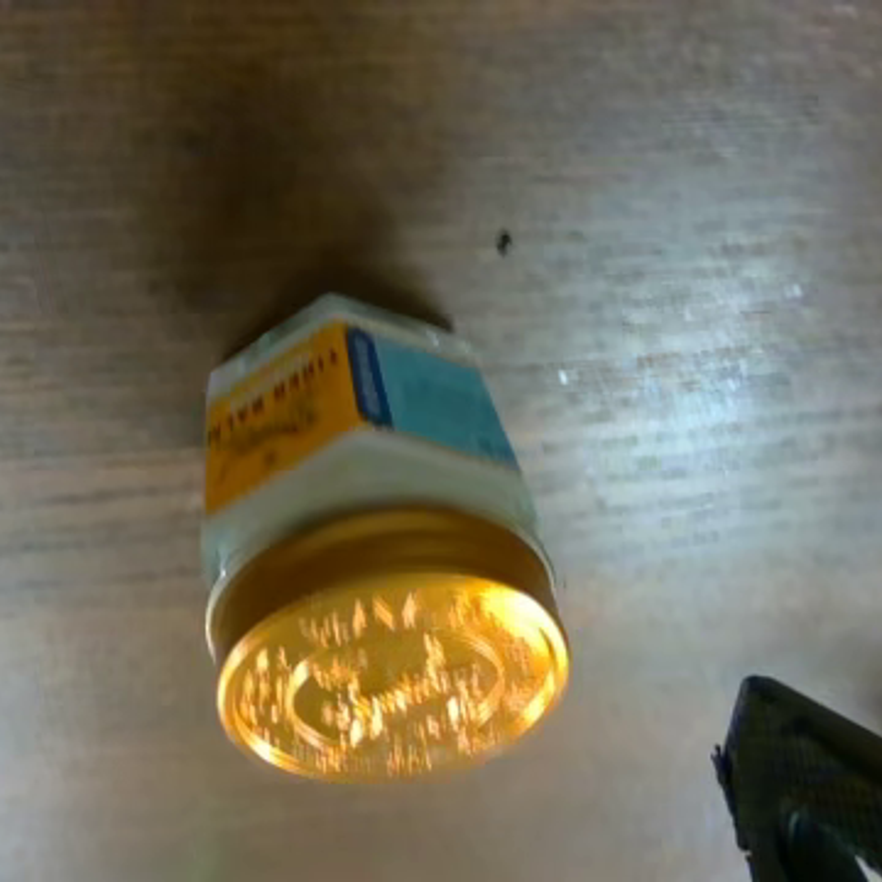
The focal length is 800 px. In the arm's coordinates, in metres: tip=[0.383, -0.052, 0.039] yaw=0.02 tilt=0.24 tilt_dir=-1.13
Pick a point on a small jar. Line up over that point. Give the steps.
Small jar: at (383, 621)
Going straight down, the gripper lands at: (342, 723)
Gap right in the picture ~ 0.003 m
Gap up in the picture ~ 0.024 m
Picture right, in the arm's axes = (cos(yaw), sin(yaw)) = (cos(0.02), sin(0.02)) = (1.000, 0.020)
Picture up, in the arm's axes = (-sin(yaw), cos(yaw)) = (-0.020, 1.000)
Move = gap right * picture right + gap up * picture up = 0.003 * (1.000, 0.020) + 0.024 * (-0.020, 1.000) = (0.003, 0.024) m
Goal = tip + move = (0.383, -0.052) + (0.003, 0.024) = (0.386, -0.028) m
Distance to move = sqrt(0.003**2 + 0.024**2) = 0.024 m
Lined up before moving (within 0.02 m)? 0.024 >= 0.02, so no
